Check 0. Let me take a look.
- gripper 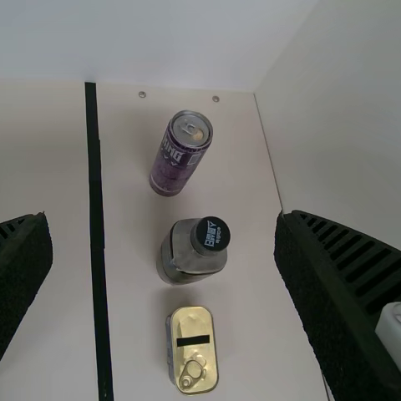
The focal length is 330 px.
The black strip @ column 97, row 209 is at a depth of 487 millimeters.
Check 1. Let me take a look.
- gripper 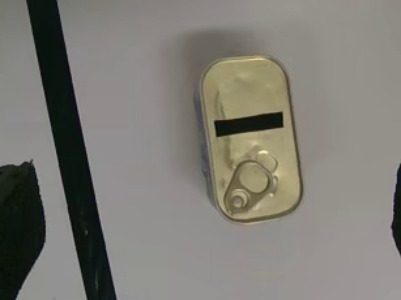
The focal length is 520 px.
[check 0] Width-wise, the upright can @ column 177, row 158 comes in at 55 millimeters.
